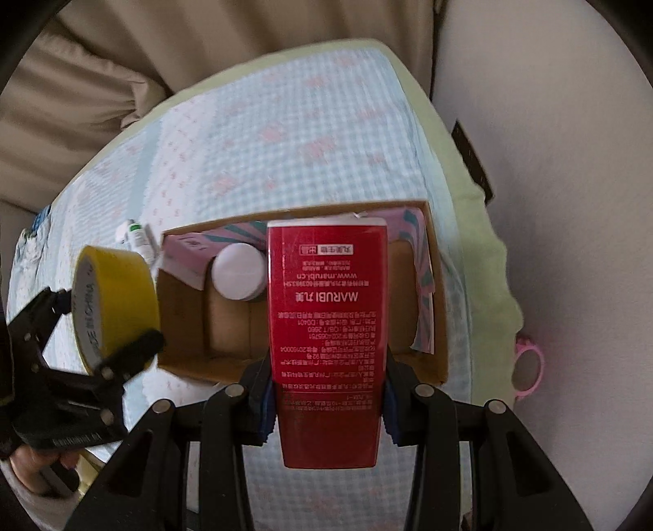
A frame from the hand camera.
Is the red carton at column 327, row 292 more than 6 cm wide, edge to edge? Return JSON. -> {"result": false}
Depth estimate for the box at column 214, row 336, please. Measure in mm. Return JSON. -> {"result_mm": 332}
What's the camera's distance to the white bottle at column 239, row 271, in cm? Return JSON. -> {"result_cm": 28.6}
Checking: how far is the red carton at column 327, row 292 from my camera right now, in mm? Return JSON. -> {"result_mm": 85}
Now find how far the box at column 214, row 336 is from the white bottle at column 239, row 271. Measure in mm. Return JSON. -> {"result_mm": 119}
